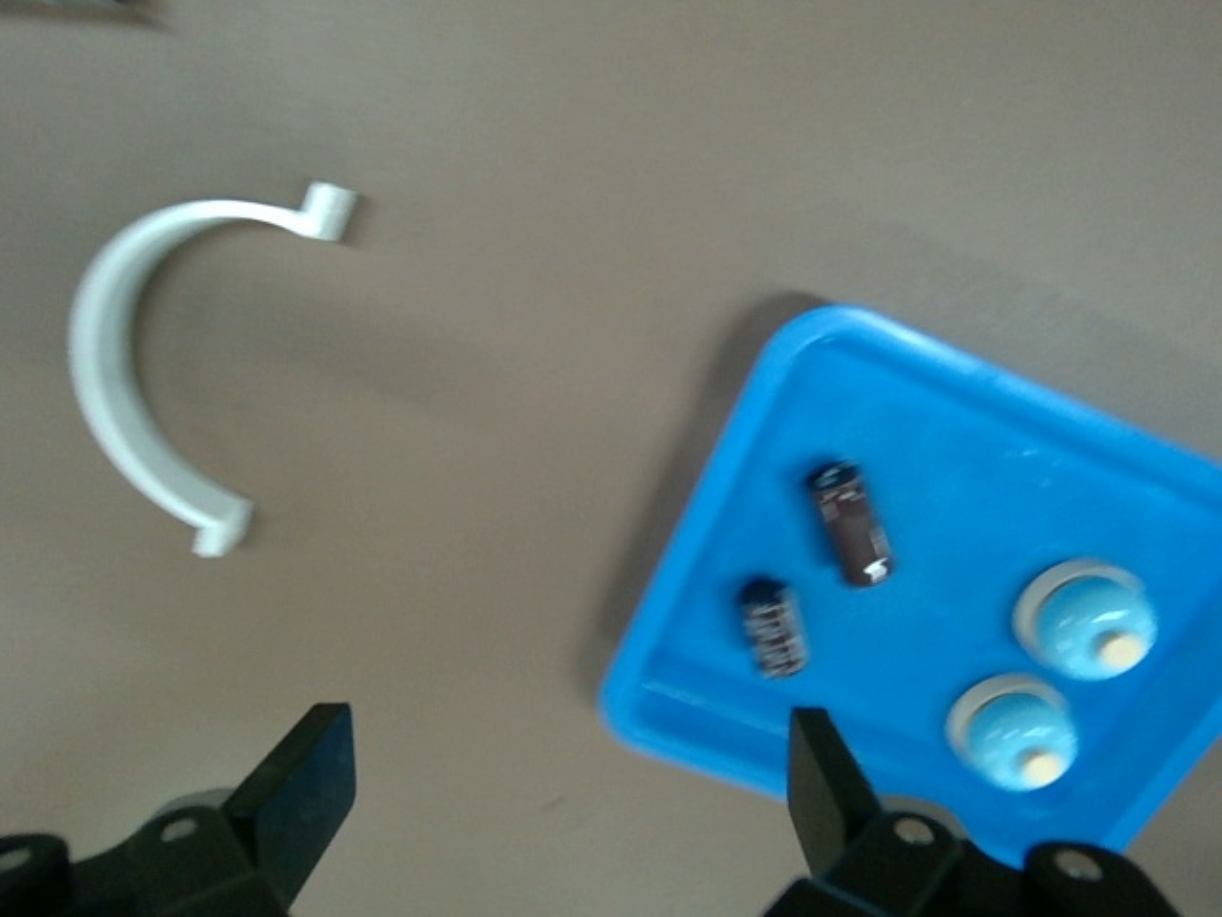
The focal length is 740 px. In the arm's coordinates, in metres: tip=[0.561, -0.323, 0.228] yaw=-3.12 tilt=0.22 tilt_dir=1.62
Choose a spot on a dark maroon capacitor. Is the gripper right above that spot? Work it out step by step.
Dark maroon capacitor: at (837, 488)
Going straight down, the gripper lands at: (593, 450)
Offset right in the picture ≈ 0.121 m
Offset up in the picture ≈ -0.015 m
Picture right, in the arm's axes = (cos(yaw), sin(yaw)) = (cos(-3.12), sin(-3.12)) = (-1.000, -0.022)
Picture up, in the arm's axes = (-sin(yaw), cos(yaw)) = (0.022, -1.000)
Move = offset right × picture right + offset up × picture up = 0.121 × (-1.000, -0.022) + (-0.015) × (0.022, -1.000) = (-0.121, 0.012) m
Goal = tip + move = (0.561, -0.323) + (-0.121, 0.012) = (0.440, -0.311) m
Distance to move = √((-0.121)² + 0.012²) = 0.122 m
Lined up (within 0.02 m)? 0.122 ≥ 0.02, so no
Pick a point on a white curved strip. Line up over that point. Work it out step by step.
White curved strip: at (128, 438)
Going straight down, the gripper lands at: (593, 450)
Offset right in the picture ≈ -0.230 m
Offset up in the picture ≈ 0.016 m
Picture right, in the arm's axes = (cos(yaw), sin(yaw)) = (cos(-3.12), sin(-3.12)) = (-1.000, -0.022)
Picture up, in the arm's axes = (-sin(yaw), cos(yaw)) = (0.022, -1.000)
Move = offset right × picture right + offset up × picture up = -0.230 × (-1.000, -0.022) + 0.016 × (0.022, -1.000) = (0.230, -0.011) m
Goal = tip + move = (0.561, -0.323) + (0.230, -0.011) = (0.791, -0.334) m
Distance to move = √(0.230² + (-0.011)²) = 0.230 m
Lined up before the move (within 0.02 m)? 0.230 ≥ 0.02, so no
